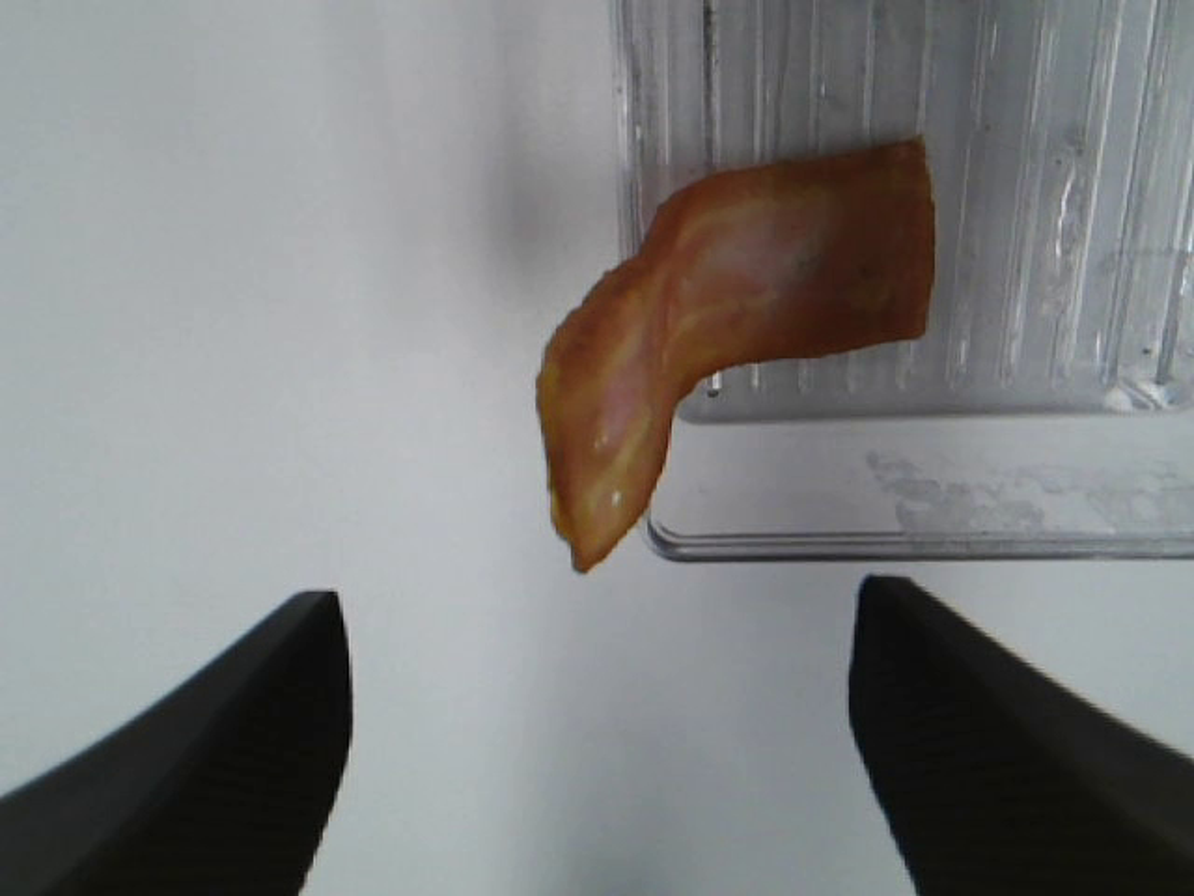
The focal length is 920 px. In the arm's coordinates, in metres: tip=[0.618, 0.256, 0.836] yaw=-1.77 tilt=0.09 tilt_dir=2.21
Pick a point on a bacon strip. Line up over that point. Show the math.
Bacon strip: at (790, 260)
Where the gripper would land: (601, 535)
Gap right in the image ≈ 0.038 m
Gap up in the image ≈ 0.026 m
Image right, in the arm's axes = (cos(yaw), sin(yaw)) = (cos(-1.77), sin(-1.77)) = (-0.198, -0.980)
Image up, in the arm's axes = (-sin(yaw), cos(yaw)) = (0.980, -0.198)
Move = gap right × image right + gap up × image up = 0.038 × (-0.198, -0.980) + 0.026 × (0.980, -0.198) = (0.018, -0.042) m
Target = tip + move = (0.618, 0.256) + (0.018, -0.042) = (0.636, 0.214) m
Length of the move = √(0.018² + (-0.042)²) = 0.046 m
Lined up already (within 0.02 m)? 0.046 ≥ 0.02, so no
